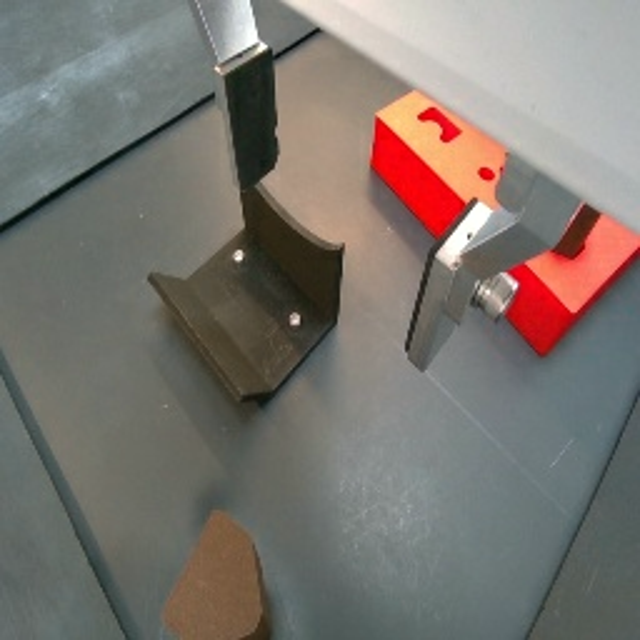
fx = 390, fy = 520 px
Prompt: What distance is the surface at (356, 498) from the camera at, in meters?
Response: 0.280 m

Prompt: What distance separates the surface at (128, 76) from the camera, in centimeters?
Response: 43.8 cm

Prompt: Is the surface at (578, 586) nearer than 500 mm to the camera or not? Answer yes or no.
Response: yes

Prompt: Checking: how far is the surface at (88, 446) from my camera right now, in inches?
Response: 11.6 in

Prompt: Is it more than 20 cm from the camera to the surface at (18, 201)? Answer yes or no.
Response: yes

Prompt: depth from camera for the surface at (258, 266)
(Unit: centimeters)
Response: 36.2 cm

